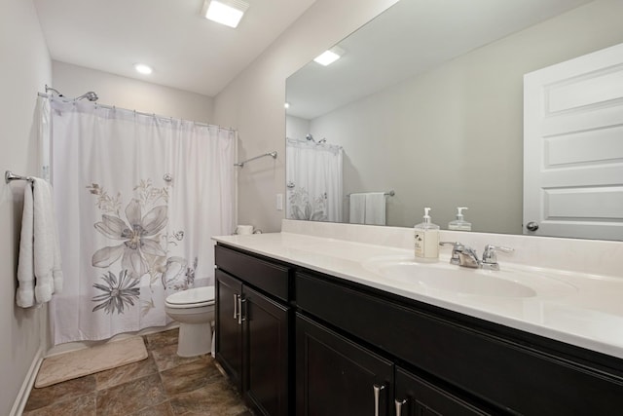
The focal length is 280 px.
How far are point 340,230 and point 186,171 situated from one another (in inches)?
64.4

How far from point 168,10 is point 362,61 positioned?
55.1 inches

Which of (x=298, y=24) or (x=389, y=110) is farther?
(x=298, y=24)

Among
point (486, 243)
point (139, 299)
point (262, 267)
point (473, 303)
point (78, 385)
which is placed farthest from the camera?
point (139, 299)

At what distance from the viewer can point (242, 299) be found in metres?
1.38

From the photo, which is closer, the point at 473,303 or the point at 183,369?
the point at 473,303

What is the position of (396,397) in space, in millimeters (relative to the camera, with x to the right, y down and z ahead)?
(208, 463, 680)

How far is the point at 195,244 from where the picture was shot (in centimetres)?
253

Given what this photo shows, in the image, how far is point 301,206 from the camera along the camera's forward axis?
1.97m

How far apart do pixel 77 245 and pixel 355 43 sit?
7.68 ft

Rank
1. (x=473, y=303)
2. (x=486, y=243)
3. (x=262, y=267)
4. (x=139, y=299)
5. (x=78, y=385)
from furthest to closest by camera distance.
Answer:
(x=139, y=299)
(x=78, y=385)
(x=262, y=267)
(x=486, y=243)
(x=473, y=303)

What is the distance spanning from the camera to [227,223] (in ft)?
8.93

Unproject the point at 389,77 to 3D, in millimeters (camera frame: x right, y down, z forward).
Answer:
(395, -657, 1404)

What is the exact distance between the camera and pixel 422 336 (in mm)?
628

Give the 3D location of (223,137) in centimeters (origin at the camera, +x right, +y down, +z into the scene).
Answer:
(-86, -68, 272)

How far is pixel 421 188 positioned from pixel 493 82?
0.47m

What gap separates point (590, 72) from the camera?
823 millimetres

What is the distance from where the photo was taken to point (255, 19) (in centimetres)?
198

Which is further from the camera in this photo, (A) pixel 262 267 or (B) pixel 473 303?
(A) pixel 262 267

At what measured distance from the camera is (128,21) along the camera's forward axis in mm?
2000

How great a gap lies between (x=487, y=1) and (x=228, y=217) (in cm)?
240

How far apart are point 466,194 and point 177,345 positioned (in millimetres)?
2254

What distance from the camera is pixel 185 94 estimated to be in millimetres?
3154
